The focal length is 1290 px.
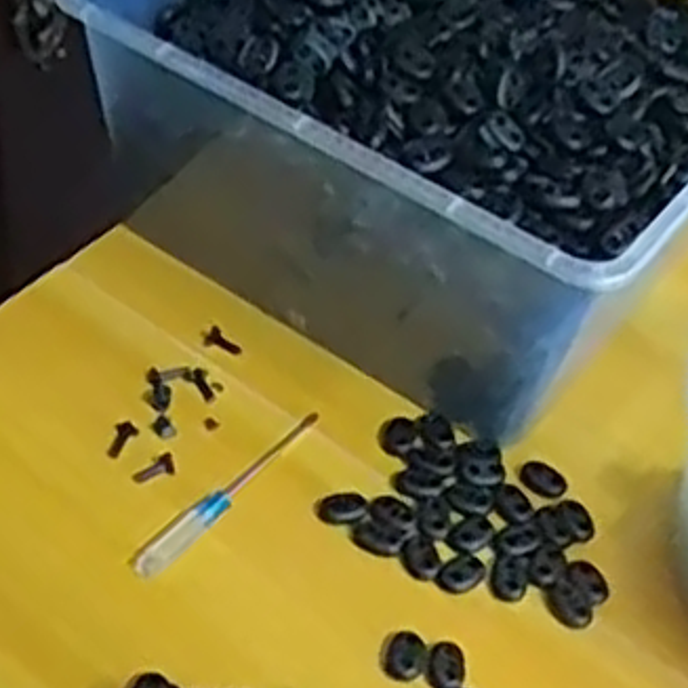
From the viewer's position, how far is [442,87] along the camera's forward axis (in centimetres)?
62.6

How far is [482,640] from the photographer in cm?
54.8

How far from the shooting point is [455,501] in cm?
59.4

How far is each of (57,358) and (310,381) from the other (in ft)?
0.408

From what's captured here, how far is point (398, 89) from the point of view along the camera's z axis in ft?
2.050

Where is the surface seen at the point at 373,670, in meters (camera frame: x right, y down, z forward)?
(0.012, 0.134, 0.532)

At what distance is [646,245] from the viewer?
52.1cm

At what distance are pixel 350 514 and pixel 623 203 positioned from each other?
187mm

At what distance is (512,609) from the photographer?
1.840ft

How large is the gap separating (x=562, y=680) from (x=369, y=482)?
0.123 m

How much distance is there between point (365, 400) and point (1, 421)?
0.575ft

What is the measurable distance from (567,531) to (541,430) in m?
0.066

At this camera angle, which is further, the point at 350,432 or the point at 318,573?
the point at 350,432

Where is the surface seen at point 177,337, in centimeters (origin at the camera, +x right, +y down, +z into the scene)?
(-8.4, -0.3, 64.6)

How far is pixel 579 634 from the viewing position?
55.7 centimetres

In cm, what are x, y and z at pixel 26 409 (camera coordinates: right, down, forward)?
(-15.0, 3.1, 60.1)

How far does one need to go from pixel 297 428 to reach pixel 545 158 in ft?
0.558

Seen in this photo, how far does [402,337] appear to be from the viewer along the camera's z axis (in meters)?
0.644

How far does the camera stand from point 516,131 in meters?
0.607
